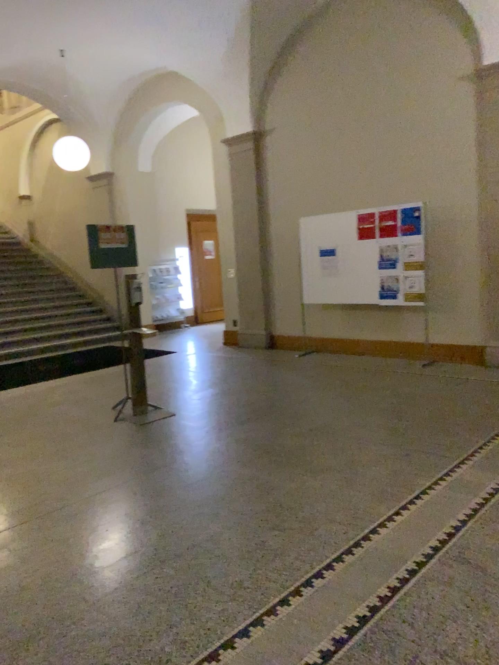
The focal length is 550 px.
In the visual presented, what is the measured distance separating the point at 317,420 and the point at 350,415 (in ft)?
1.01

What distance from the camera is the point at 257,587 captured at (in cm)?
236

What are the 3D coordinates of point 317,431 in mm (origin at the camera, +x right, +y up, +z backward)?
(544, -841, -4395)

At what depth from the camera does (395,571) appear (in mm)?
2406

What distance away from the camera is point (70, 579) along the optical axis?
2516 millimetres

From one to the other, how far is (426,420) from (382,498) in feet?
4.80

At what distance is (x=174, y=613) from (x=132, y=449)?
2115mm

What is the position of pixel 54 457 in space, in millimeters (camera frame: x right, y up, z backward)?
(-1459, -994, -4176)

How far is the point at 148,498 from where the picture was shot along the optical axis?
3.32 m

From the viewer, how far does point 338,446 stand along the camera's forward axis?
13.2 feet

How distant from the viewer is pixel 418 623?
207cm

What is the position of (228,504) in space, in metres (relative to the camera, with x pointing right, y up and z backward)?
(-0.11, -1.03, -3.19)

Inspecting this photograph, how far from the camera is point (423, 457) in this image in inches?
144

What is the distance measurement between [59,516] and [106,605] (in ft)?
3.23

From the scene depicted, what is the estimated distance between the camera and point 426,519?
2.79 m

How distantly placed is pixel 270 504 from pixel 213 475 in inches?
23.6

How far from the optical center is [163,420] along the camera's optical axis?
16.1 feet
